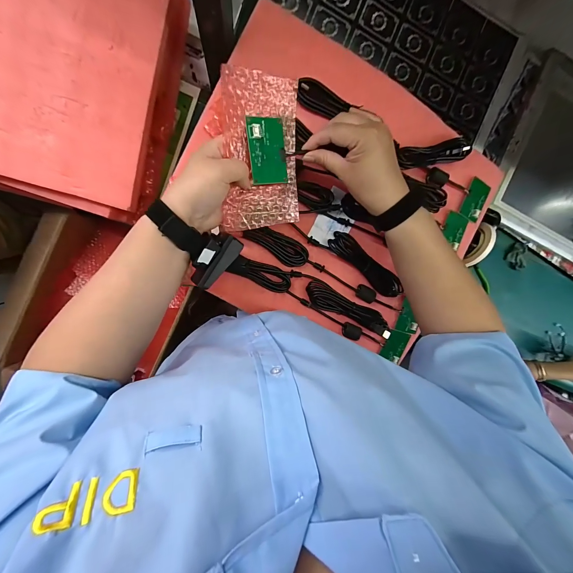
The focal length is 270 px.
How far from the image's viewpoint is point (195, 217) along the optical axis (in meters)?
0.279

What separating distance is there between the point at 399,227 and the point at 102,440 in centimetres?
34.2

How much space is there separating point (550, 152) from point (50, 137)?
133.0cm

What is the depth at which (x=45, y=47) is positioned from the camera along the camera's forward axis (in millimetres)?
380

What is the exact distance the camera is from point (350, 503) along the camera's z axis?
0.167m

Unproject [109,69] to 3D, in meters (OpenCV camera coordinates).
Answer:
(-0.269, -0.330, 0.403)

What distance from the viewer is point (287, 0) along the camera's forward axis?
1.791ft

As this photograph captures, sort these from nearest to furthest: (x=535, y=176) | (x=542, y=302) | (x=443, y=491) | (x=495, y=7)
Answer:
(x=443, y=491), (x=495, y=7), (x=542, y=302), (x=535, y=176)

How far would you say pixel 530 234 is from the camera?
26.97 inches

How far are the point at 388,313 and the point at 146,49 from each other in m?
0.580

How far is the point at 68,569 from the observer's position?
0.426ft

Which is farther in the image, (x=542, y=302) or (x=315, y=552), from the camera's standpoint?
(x=542, y=302)

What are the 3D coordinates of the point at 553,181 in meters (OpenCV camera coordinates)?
(0.868, -0.341, 0.862)

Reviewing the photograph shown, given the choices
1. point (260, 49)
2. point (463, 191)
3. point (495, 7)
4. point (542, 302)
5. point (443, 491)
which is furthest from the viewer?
point (542, 302)

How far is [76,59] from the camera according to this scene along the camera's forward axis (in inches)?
15.36

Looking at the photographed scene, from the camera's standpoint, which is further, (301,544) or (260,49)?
(260,49)

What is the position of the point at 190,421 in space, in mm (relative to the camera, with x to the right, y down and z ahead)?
(-67, 95, 186)

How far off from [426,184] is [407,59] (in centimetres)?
37.0

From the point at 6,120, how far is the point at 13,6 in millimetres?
146

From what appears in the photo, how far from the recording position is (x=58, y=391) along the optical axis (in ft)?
0.737

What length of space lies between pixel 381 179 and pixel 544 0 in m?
0.699

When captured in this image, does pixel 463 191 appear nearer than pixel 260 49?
No

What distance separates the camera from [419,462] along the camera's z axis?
186 millimetres
